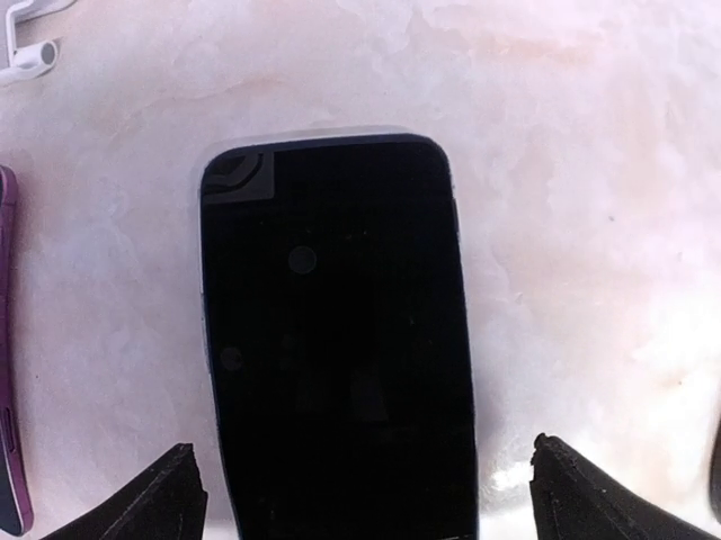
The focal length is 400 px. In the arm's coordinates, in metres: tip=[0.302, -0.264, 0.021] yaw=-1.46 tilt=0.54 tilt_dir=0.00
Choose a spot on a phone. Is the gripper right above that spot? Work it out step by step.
Phone: at (336, 329)
Where the gripper would land: (363, 451)
Error right in the picture ≈ -0.006 m
Error up in the picture ≈ 0.036 m
Picture right, in the arm's axes = (cos(yaw), sin(yaw)) = (cos(-1.46), sin(-1.46)) = (0.111, -0.994)
Picture up, in the arm's axes = (-sin(yaw), cos(yaw)) = (0.994, 0.111)
Move = error right * picture right + error up * picture up = -0.006 * (0.111, -0.994) + 0.036 * (0.994, 0.111) = (0.035, 0.010) m
Goal = tip + move = (0.302, -0.264) + (0.035, 0.010) = (0.337, -0.254) m
Length of the move = sqrt(0.035^2 + 0.010^2) = 0.036 m
Lined up (within 0.02 m)? 0.036 >= 0.02, so no
